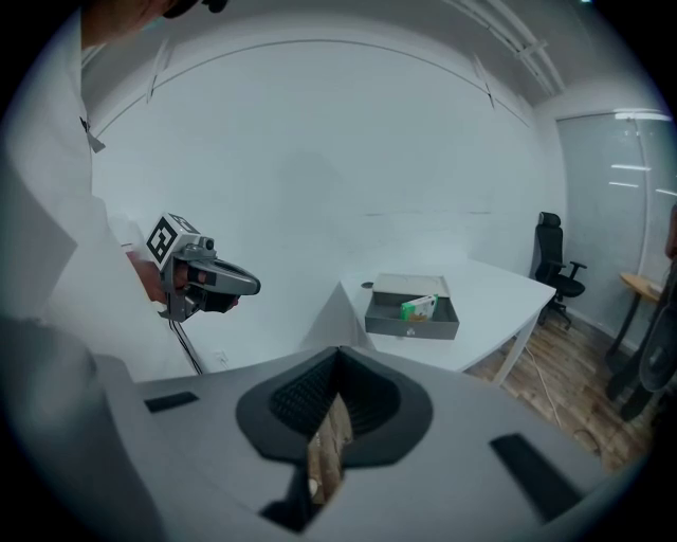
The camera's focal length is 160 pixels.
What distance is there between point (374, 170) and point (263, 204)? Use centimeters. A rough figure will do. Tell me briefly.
The distance is about 50 cm.
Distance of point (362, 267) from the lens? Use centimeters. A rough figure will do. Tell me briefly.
74 cm from the camera.
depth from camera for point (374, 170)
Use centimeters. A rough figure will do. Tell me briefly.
Close to 63 cm.
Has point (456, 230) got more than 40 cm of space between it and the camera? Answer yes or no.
yes
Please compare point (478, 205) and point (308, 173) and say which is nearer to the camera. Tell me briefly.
I'd say point (308, 173).
